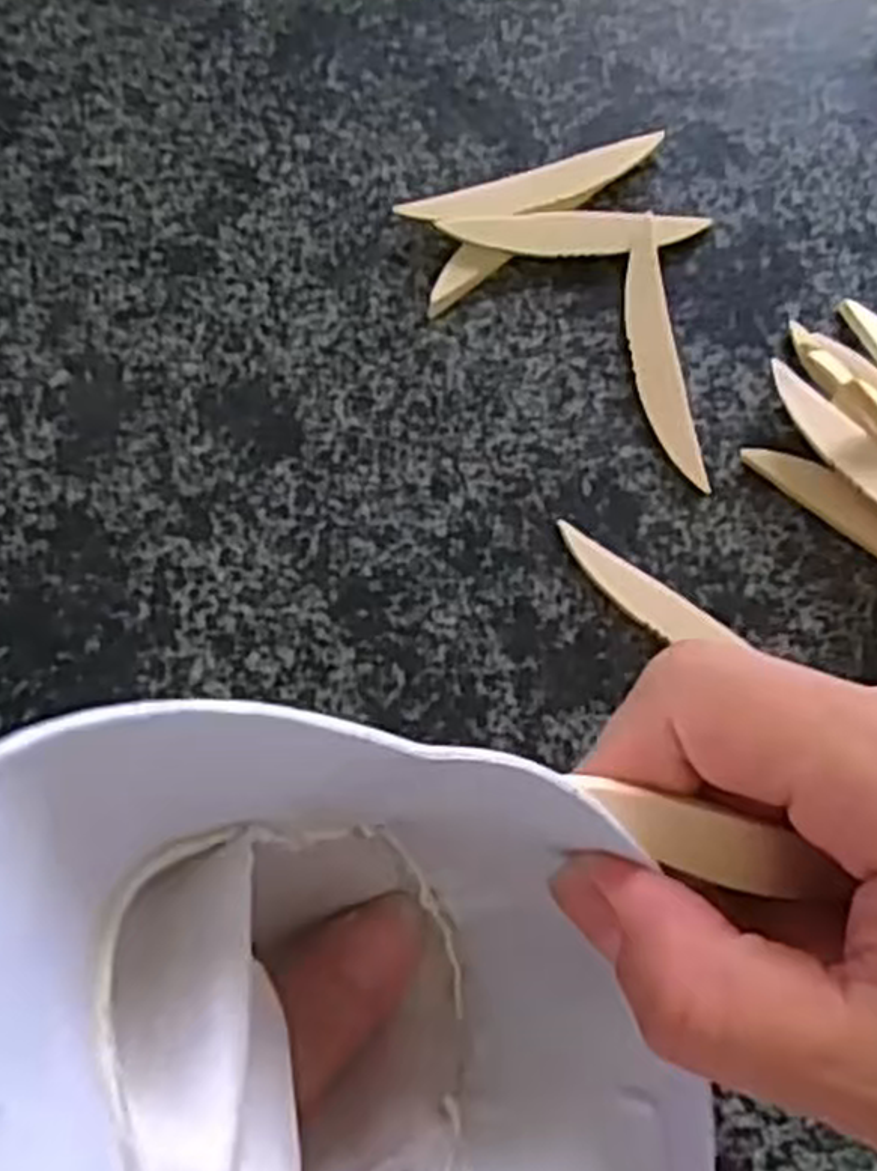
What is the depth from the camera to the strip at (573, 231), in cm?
35.2
